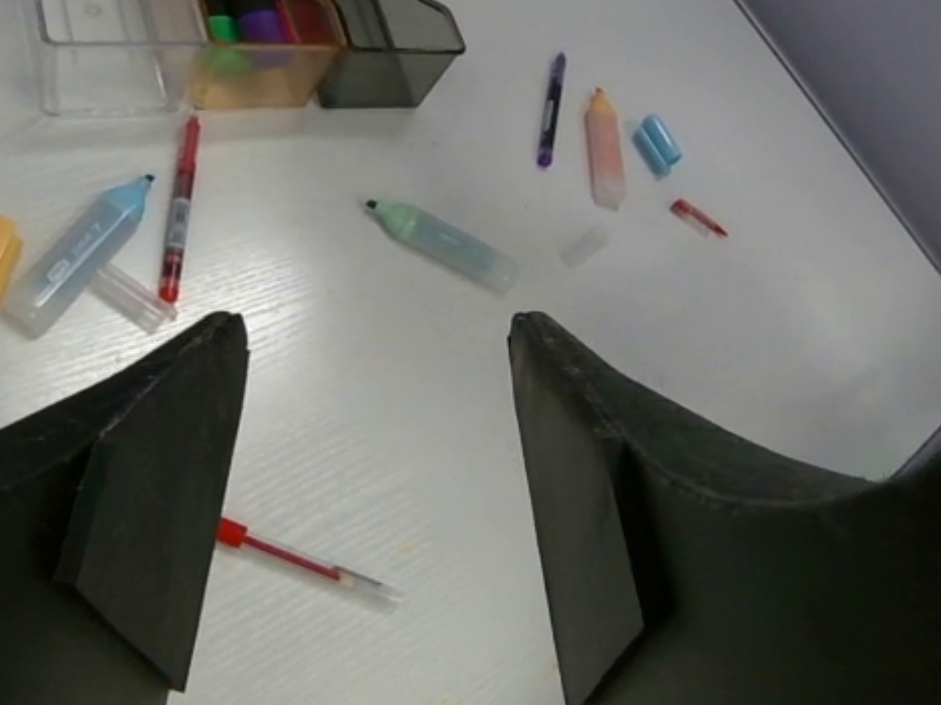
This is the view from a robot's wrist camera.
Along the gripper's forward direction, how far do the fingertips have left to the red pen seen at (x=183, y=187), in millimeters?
I'd say 209 mm.
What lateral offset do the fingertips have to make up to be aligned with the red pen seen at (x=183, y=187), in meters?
0.114 m left, approximately.
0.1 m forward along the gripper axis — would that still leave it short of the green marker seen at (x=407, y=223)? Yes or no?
Yes
